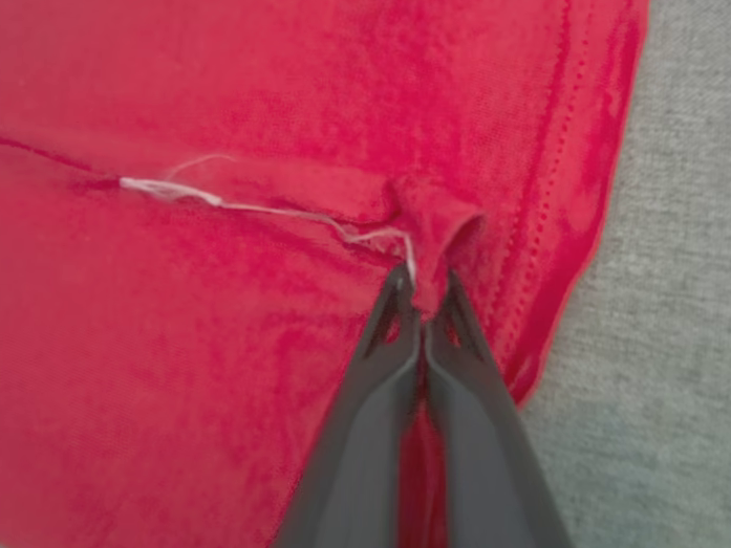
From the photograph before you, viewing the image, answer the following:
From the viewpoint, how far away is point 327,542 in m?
0.057

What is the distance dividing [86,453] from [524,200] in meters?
0.109

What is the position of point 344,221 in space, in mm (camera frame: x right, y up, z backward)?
(-4, 11, -107)

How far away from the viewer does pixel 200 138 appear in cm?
12.5

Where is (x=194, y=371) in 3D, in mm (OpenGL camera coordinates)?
(-37, -21, -115)

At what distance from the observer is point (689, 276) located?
0.087 m

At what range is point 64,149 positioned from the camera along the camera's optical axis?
0.449 feet

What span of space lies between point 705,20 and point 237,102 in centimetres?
10.5

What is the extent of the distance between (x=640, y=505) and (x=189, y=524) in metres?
0.085

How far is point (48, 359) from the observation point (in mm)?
127

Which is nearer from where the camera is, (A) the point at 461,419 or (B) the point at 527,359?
(A) the point at 461,419

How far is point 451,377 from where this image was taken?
75mm

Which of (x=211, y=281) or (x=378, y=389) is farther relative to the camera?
(x=211, y=281)

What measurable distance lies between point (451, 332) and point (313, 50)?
7.7 cm

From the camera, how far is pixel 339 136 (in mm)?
114

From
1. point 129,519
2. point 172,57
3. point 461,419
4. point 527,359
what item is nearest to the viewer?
point 461,419

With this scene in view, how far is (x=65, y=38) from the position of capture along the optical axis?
151mm

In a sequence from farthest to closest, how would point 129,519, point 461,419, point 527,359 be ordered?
point 129,519
point 527,359
point 461,419

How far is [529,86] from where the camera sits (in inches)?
3.92

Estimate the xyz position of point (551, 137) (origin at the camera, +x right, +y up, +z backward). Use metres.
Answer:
(0.036, 0.026, -0.097)

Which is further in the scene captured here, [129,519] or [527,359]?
[129,519]

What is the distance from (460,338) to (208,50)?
100 mm

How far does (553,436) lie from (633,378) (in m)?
0.017
